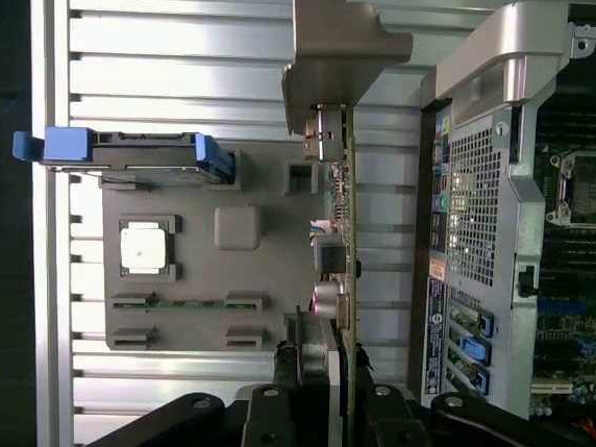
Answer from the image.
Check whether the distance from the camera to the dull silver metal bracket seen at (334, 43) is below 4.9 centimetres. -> no
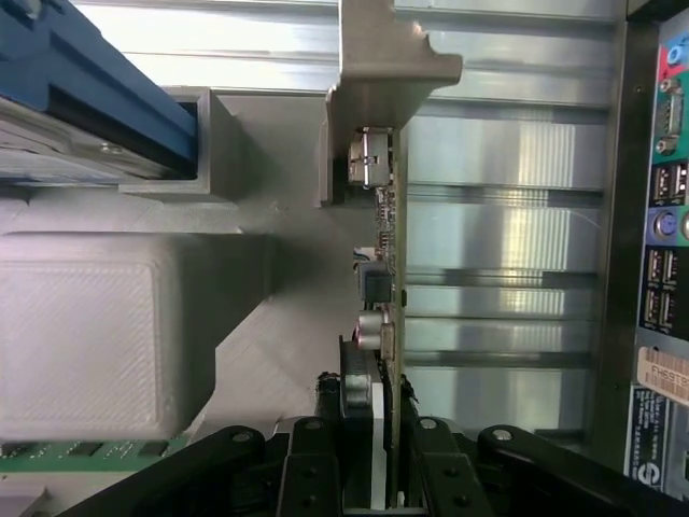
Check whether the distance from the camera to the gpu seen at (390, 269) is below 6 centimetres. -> no
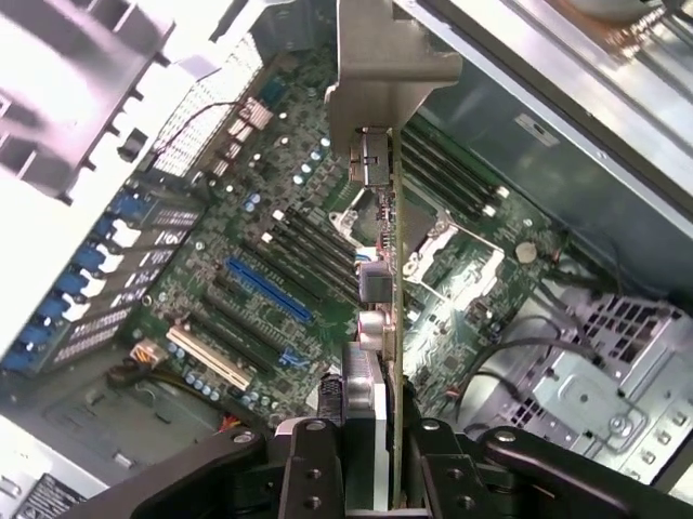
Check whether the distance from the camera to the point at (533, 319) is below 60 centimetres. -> yes
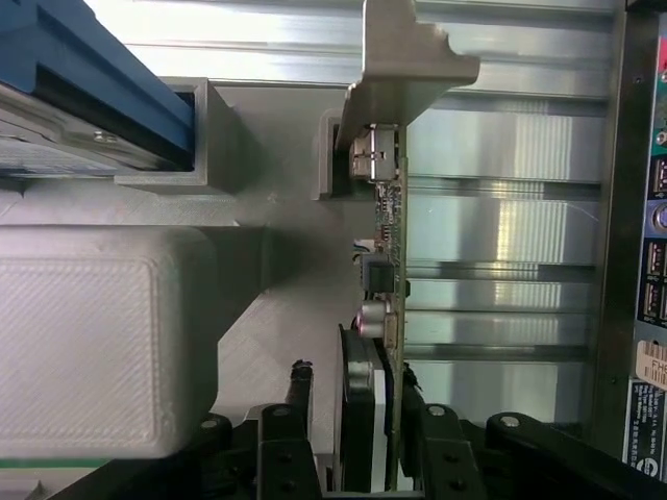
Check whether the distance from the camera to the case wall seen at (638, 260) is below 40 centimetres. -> yes
